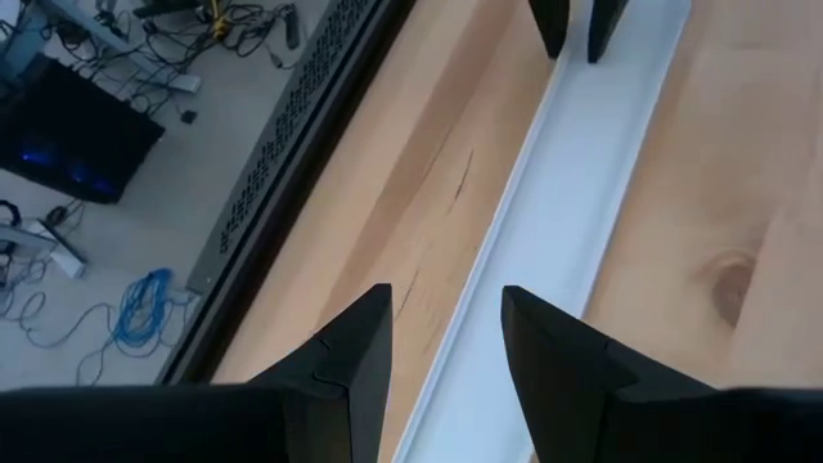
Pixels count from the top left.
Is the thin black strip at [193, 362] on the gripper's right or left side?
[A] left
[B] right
A
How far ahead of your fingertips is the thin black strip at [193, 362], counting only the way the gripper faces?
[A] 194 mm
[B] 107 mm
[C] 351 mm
B
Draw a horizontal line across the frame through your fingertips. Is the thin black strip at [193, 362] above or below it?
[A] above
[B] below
B
